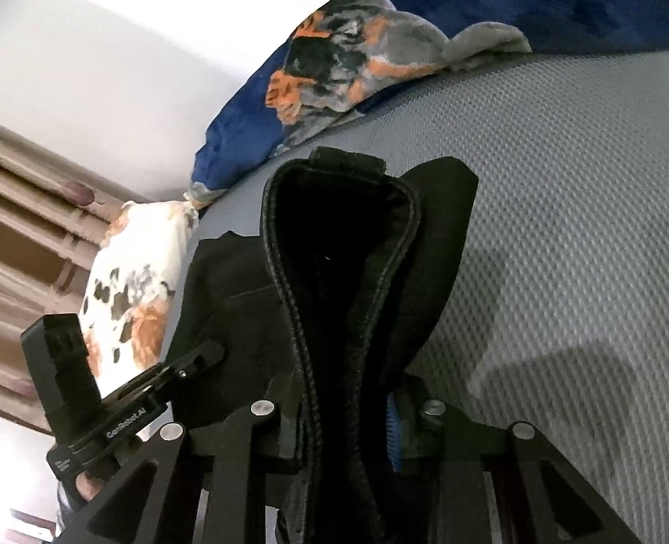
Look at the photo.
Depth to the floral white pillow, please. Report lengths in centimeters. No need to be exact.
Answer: 61
